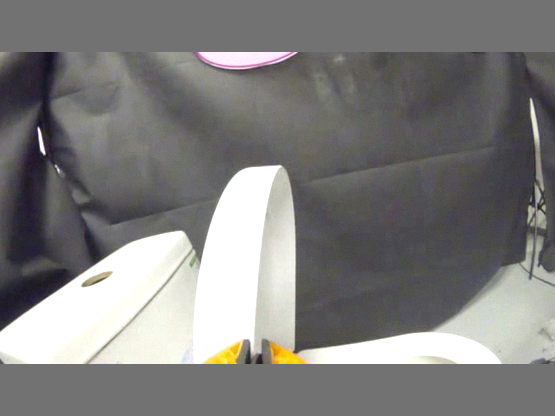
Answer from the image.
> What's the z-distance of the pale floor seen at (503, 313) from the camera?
0.779m
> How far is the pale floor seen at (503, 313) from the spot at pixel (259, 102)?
1.123m
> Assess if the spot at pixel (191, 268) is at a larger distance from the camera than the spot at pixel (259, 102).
no
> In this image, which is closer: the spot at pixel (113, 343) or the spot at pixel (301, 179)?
the spot at pixel (113, 343)
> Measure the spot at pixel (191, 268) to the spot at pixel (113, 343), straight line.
0.214m
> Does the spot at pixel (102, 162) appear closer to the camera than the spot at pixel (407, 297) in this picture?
yes
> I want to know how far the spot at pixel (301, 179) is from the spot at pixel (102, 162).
0.460m
